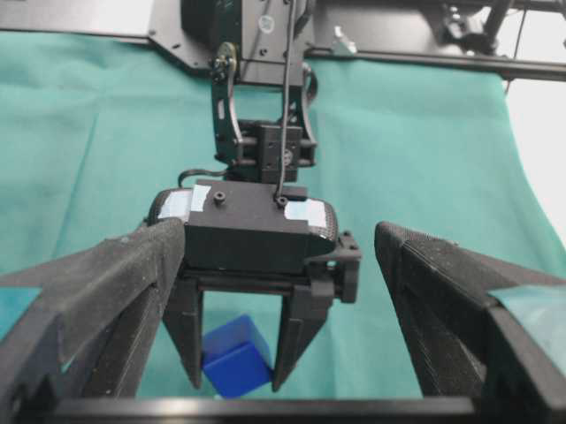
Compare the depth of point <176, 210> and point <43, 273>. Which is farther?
point <176, 210>
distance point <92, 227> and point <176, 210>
28.1 cm
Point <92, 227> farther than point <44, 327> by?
41.7 cm
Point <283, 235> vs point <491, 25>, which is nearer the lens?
point <283, 235>
